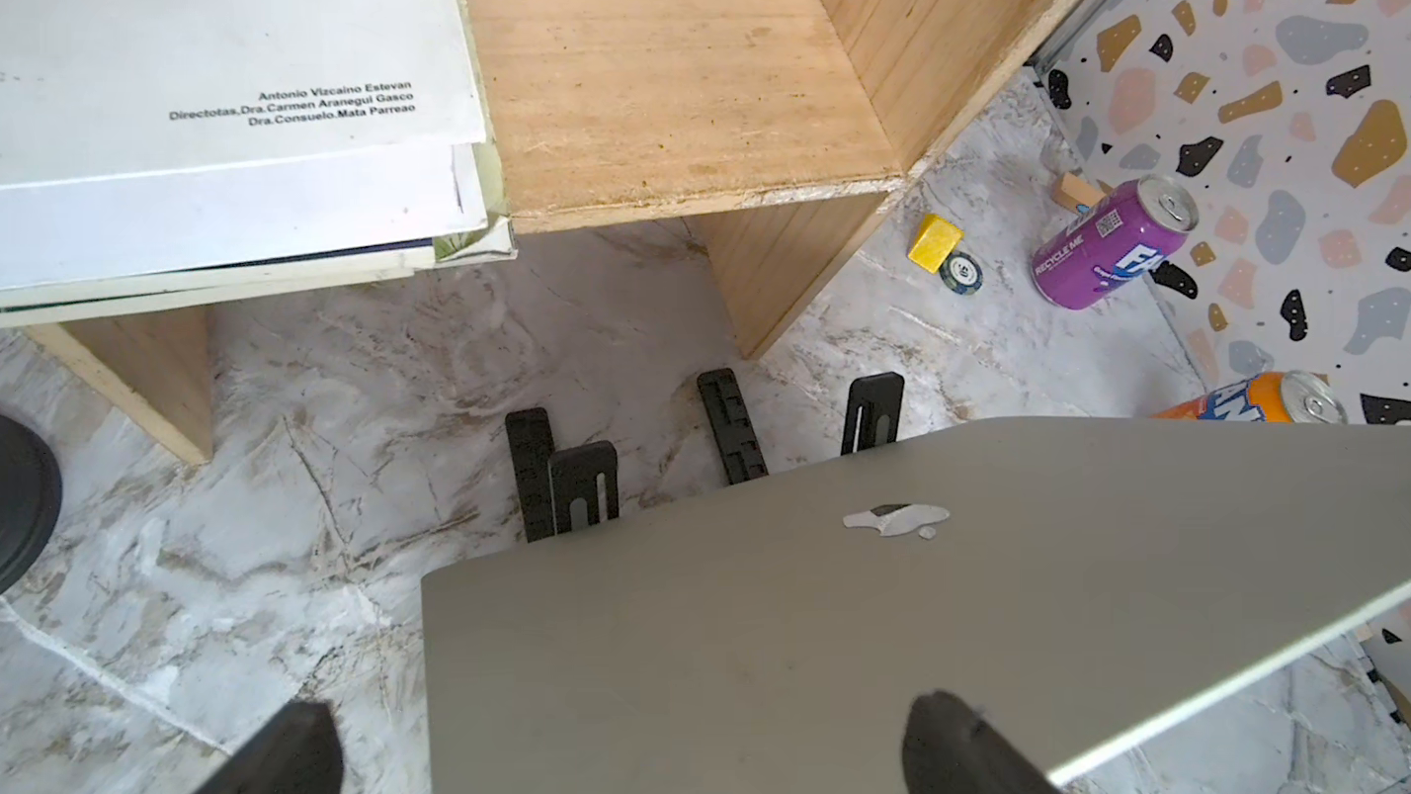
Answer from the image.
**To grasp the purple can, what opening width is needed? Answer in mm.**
Around 63 mm.

